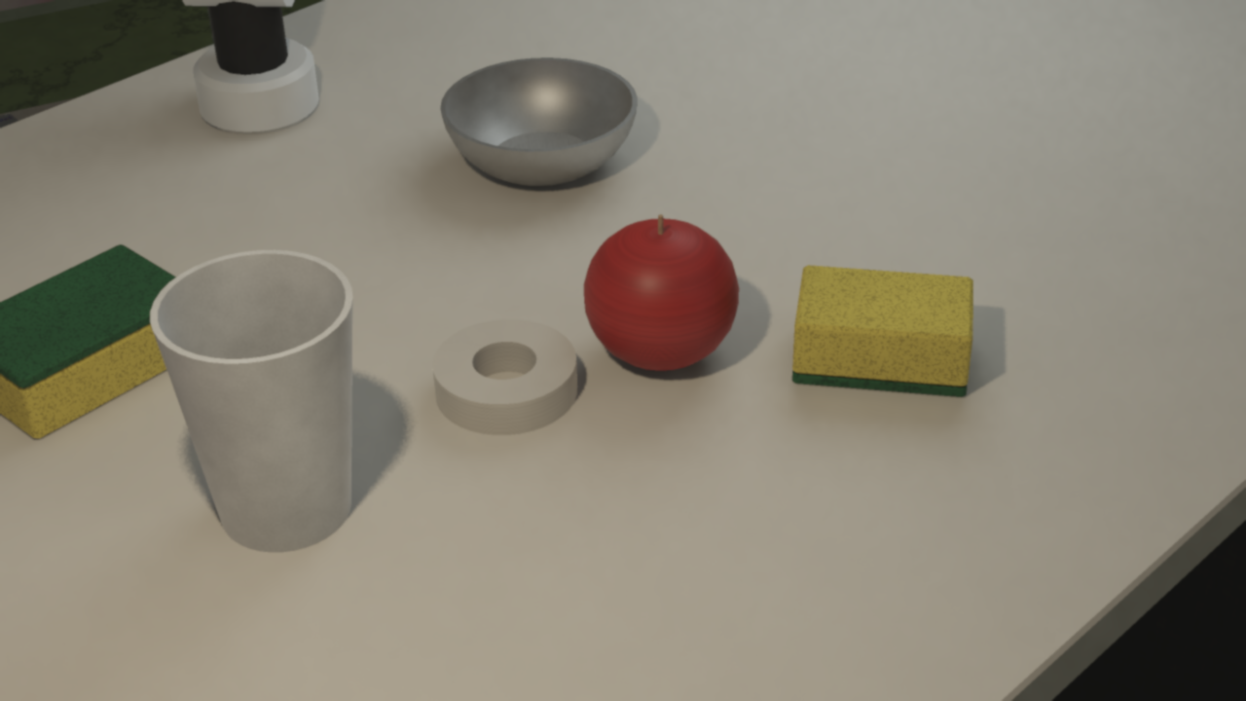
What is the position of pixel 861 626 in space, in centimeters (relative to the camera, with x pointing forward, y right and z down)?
(77.0, 10.1, 11.7)

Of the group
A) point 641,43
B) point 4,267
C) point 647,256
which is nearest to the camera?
point 647,256

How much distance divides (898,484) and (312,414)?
0.273m

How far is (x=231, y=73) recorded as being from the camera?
44.01 inches

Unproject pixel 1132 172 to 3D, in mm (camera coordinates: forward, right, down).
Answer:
(1070, 301, -105)

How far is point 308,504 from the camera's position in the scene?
80.0 centimetres

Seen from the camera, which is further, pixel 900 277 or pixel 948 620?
pixel 900 277

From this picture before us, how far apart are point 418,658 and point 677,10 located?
2.074 feet

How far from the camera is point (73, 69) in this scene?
3102 mm

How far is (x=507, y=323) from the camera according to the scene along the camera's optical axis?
0.923 m

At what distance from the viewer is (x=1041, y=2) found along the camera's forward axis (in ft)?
4.132

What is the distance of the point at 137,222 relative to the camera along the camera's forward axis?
3.428 ft

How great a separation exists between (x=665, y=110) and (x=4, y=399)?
45.3 cm

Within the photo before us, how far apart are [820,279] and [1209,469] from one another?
209 millimetres

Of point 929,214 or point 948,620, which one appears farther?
point 929,214

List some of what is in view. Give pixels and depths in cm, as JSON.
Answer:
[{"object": "cup", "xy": [268, 404], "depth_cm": 75.4}]

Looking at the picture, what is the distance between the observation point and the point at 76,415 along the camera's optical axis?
35.15 inches

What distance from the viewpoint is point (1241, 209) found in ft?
3.395
